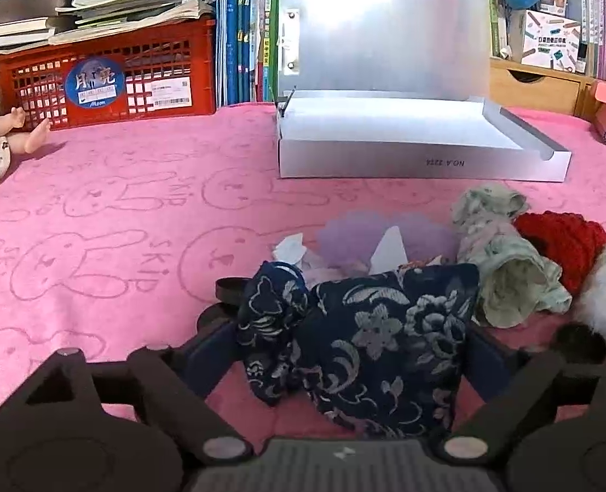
<question>From where this photo was taken, how far away is the spot at (223, 307)? Give it in cm.</question>
<answer>21 cm</answer>
<question>Does the spot at (419, 166) appear deeper in the image than the spot at (46, 0)? Answer yes or no.</question>
<answer>no</answer>
<question>Work out how far the spot at (310, 469) is from the camera's viewpoint. Give it in cm.</question>
<answer>6 cm</answer>
<question>Identify the one closer to the camera: the spot at (482, 6) or the spot at (431, 191).</question>
<answer>the spot at (431, 191)</answer>
<question>For the log: distance between the spot at (310, 469) and the spot at (419, 166)? Give it in cm.</question>
<answer>33 cm</answer>
<question>Estimate the distance from the camera to the spot at (217, 99). Give it in cm.</question>
<answer>58 cm</answer>
<question>What's the length of the vector from the spot at (223, 307) to the spot at (217, 99)? Give it in cm.</question>
<answer>46 cm</answer>
